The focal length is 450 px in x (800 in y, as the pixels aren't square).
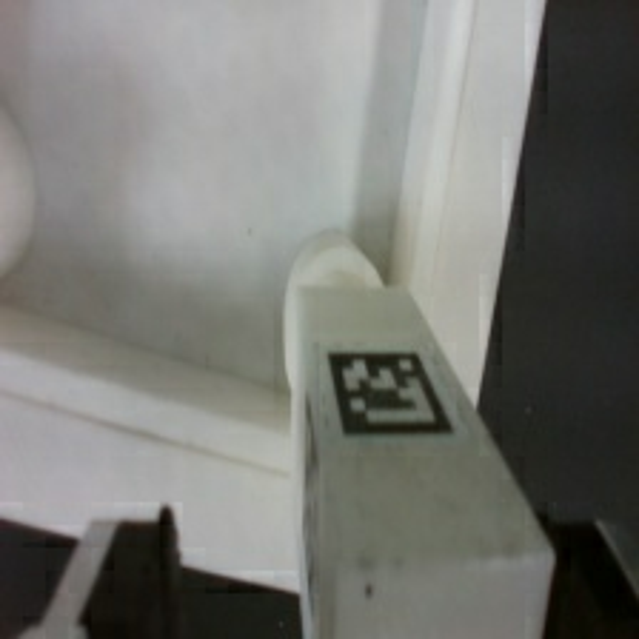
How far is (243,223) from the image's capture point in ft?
0.514

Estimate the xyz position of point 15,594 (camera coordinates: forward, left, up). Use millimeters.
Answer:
(162, 111, -57)

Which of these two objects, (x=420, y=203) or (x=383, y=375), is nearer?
(x=383, y=375)

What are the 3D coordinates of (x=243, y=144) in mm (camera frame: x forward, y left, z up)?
(154, 27, 33)

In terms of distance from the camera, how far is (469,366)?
0.145 meters

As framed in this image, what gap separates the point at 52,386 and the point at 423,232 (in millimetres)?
112

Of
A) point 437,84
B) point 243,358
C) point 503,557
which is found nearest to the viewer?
point 503,557

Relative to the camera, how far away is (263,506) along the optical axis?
0.463 feet

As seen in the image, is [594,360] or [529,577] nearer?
[529,577]

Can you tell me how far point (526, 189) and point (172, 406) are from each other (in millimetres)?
134

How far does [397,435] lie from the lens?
8.3cm

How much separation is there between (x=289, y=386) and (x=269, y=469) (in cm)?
2.7

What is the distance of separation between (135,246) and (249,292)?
3.9 centimetres

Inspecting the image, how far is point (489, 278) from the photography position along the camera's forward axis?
14.2cm

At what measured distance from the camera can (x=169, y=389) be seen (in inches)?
5.51

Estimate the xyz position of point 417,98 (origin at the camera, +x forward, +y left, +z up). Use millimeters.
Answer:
(155, -32, 42)

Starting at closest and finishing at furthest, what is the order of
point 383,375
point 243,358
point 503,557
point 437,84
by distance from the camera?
point 503,557 → point 383,375 → point 437,84 → point 243,358

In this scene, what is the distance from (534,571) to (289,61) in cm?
11.8

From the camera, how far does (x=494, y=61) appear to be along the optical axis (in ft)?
0.443

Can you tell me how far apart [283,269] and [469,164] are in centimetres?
6.5

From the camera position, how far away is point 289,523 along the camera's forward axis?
0.469 ft

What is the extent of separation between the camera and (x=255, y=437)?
0.139 metres

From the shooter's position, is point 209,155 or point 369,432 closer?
point 369,432
